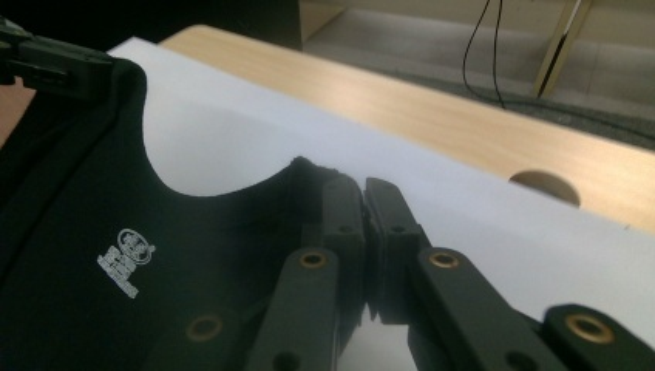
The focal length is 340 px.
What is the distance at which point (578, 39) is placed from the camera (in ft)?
3.587

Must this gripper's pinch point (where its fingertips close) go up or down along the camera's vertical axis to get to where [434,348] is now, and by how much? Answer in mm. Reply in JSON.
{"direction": "down", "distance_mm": 24}

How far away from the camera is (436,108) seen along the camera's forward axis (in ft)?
1.095

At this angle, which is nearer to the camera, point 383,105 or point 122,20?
point 383,105

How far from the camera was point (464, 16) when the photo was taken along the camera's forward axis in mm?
1215

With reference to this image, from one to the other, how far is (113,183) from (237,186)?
0.104 metres

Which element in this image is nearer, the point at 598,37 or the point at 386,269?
the point at 386,269

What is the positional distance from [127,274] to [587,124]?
1.449m

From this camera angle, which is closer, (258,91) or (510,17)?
(258,91)

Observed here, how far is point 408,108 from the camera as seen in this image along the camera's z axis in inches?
13.36

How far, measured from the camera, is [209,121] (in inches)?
13.05

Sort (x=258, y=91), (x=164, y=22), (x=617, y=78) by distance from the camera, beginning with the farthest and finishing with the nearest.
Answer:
(x=617, y=78) > (x=164, y=22) > (x=258, y=91)

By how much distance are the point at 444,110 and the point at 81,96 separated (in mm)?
292

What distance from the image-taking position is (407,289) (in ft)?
0.250

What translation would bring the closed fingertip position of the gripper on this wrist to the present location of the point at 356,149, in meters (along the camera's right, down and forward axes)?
(0.016, -0.036, 0.169)

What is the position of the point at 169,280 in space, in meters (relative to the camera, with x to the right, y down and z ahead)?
(-0.070, 0.043, 0.148)

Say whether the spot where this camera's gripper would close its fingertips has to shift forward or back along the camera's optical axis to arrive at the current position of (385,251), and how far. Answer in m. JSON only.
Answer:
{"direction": "back", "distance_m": 0.036}

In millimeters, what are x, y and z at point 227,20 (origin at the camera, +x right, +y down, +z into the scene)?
(-384, -636, 1297)

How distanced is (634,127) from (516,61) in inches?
20.33

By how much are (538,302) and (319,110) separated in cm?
22.9

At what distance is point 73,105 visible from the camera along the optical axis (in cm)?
18.7

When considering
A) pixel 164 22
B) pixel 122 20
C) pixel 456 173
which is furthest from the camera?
pixel 164 22

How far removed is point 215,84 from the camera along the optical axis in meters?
0.375

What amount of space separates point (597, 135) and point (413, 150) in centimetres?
121.8

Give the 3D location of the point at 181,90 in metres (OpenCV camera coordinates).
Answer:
(-0.163, -0.106, 0.376)

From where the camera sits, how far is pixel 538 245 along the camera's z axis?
0.206 m

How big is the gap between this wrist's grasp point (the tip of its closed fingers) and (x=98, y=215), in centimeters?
13.9
